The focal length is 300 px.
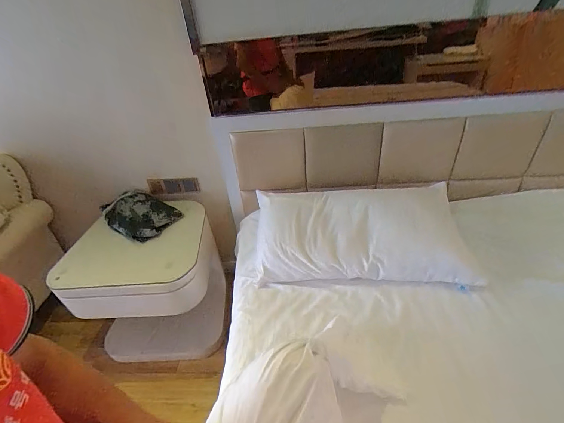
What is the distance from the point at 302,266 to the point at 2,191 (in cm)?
148.9

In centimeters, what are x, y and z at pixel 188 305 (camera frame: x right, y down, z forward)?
(-38.6, 38.6, 122.1)

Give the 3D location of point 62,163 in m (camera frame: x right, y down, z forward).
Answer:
(-1.073, -0.237, 1.447)

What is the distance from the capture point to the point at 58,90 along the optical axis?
50.19 inches

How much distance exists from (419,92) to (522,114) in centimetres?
40.0

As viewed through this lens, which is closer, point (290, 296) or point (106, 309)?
point (290, 296)

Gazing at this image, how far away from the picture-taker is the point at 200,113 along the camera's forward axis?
1208 millimetres

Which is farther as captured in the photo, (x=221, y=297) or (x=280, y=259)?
(x=221, y=297)

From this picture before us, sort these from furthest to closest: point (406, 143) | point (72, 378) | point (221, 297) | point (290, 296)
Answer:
point (221, 297)
point (406, 143)
point (290, 296)
point (72, 378)

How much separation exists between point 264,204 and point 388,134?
0.61 m

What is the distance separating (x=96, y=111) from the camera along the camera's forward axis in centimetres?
131.0

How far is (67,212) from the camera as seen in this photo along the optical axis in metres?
1.54

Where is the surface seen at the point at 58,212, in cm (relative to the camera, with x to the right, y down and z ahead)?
(-115.7, 0.3, 153.3)

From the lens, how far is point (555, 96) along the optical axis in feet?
3.69

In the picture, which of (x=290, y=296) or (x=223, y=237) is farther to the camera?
(x=223, y=237)

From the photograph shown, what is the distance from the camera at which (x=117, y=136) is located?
139.0cm

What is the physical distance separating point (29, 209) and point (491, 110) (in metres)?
2.17

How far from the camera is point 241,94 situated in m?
1.80

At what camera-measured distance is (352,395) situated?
73.5 centimetres

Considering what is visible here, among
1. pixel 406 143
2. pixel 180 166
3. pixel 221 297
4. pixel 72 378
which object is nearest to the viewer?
pixel 72 378

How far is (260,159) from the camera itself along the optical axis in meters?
1.45

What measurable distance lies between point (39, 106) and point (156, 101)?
0.57 meters

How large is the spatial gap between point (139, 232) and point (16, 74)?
0.83 meters
